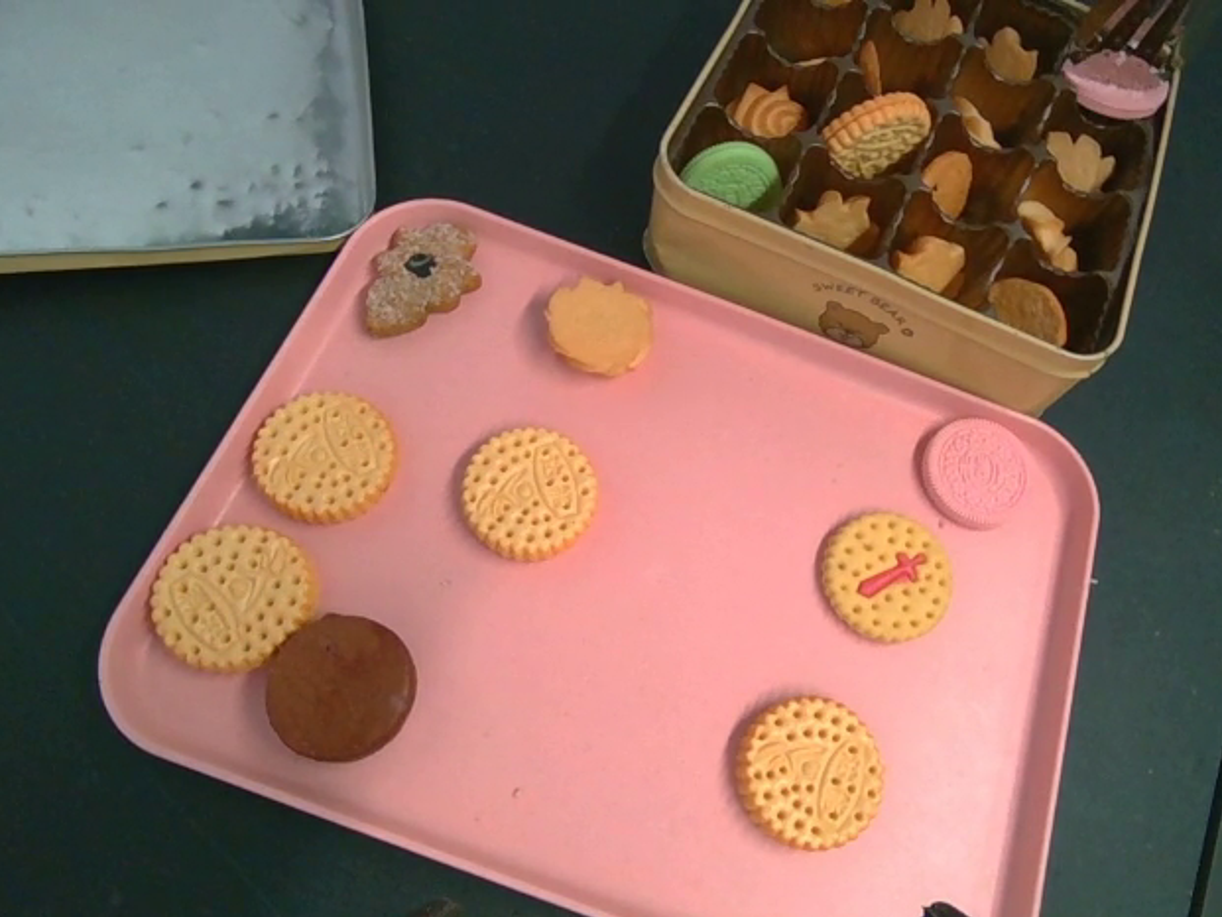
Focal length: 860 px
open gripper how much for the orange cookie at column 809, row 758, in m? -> My estimate is 0.049m.
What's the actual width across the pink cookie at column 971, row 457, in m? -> About 0.042m.
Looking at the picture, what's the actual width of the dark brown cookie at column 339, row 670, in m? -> About 0.044m.
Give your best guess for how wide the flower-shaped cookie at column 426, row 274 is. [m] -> Something like 0.039m.
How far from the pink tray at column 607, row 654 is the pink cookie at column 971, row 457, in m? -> About 0.158m apart.
